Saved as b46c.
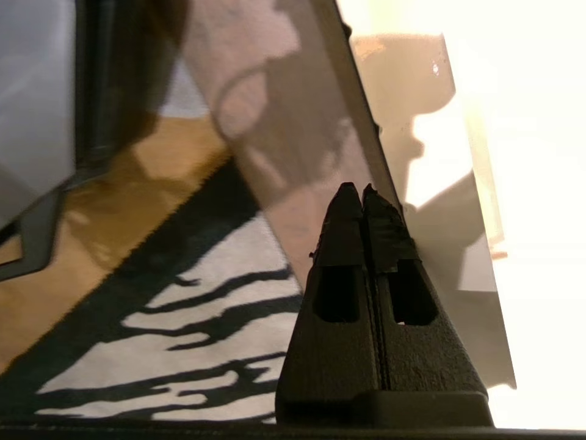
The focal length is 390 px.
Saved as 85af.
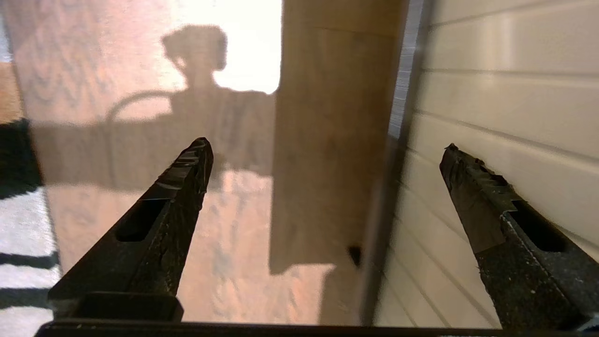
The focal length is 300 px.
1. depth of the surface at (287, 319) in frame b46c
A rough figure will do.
Looks like 0.66 m.
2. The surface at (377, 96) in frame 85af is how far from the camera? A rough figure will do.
I'd estimate 0.43 m.
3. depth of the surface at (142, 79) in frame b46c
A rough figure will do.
It's about 0.49 m away.
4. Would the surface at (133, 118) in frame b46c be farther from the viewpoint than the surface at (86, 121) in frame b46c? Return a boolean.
true
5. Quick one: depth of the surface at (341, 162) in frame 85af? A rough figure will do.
Its depth is about 0.45 m.
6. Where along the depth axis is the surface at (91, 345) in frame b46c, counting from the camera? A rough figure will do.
About 0.71 m from the camera.
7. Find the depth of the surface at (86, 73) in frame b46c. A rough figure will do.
Its depth is about 0.36 m.
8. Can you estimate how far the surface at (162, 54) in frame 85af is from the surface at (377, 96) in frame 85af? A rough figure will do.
Estimated: 0.29 m.
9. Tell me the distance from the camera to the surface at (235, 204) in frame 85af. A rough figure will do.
Somewhere near 0.45 m.
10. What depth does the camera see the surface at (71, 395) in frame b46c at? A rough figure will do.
The depth is 0.78 m.
